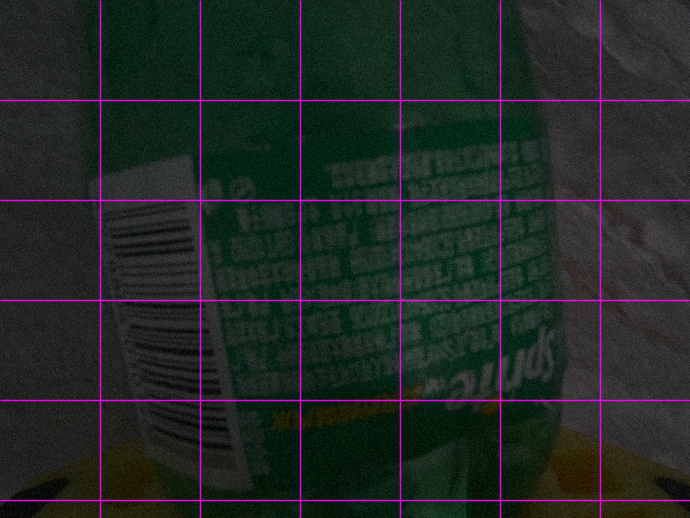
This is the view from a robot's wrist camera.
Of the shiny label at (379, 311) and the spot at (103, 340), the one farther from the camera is the spot at (103, 340).
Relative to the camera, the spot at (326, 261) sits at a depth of 49 mm.
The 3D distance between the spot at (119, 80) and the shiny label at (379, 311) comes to 42 mm.
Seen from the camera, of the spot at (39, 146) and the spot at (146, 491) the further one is the spot at (39, 146).
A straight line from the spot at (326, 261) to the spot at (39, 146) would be 76 mm long.
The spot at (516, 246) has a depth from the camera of 56 mm.
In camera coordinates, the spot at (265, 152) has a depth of 49 mm.
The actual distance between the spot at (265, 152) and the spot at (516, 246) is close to 32 mm.
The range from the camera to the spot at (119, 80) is 56 mm.
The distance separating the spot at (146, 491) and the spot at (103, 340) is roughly 39 mm.
